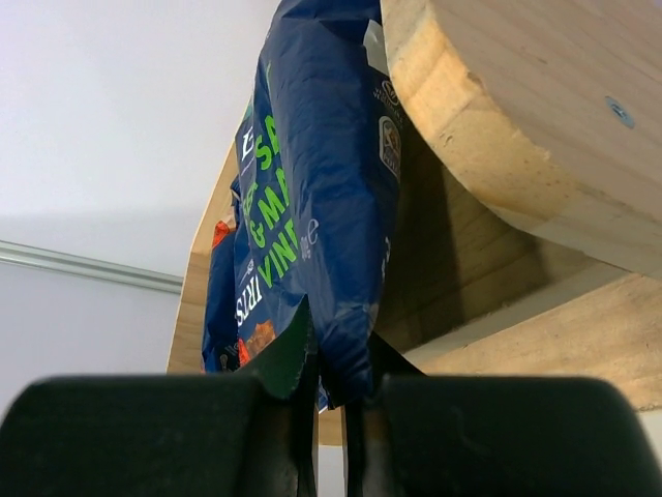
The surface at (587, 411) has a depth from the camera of 3.2 cm.
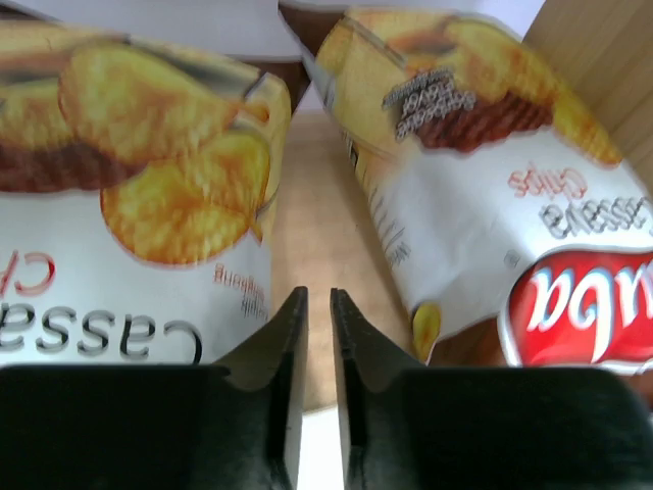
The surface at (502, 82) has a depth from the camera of 19.0 cm.
